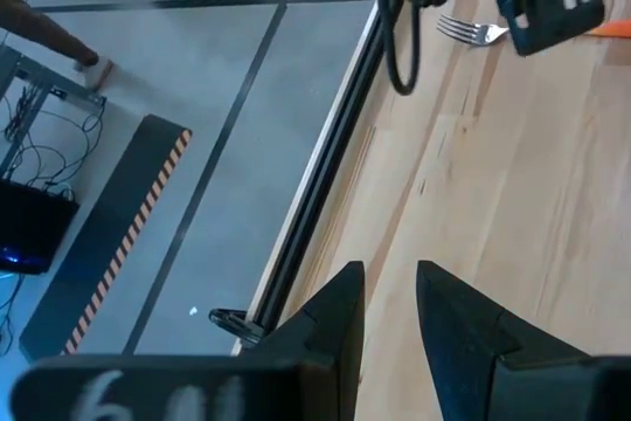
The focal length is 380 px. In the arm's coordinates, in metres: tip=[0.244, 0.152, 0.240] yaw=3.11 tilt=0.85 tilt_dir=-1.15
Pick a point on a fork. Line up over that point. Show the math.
Fork: pixel (476, 34)
Going straight down, the gripper lands at: (509, 338)
Gap right in the image ≈ 0.015 m, after correcting for the viewing angle (in raw pixels, the point is left of the landing spot)
Gap up in the image ≈ 0.320 m
Image right, in the arm's axes = (cos(yaw), sin(yaw)) = (cos(3.11), sin(3.11)) = (-1.000, 0.032)
Image up, in the arm's axes = (-sin(yaw), cos(yaw)) = (-0.032, -1.000)
Move = gap right × image right + gap up × image up = 0.015 × (-1.000, 0.032) + 0.320 × (-0.032, -1.000) = (-0.025, -0.320) m
New position = tip + move = (0.244, 0.152) + (-0.025, -0.320) = (0.219, -0.168) m
Distance to move = √((-0.025)² + (-0.320)²) = 0.321 m
Lined up already (within 0.02 m)? 0.321 ≥ 0.02, so no
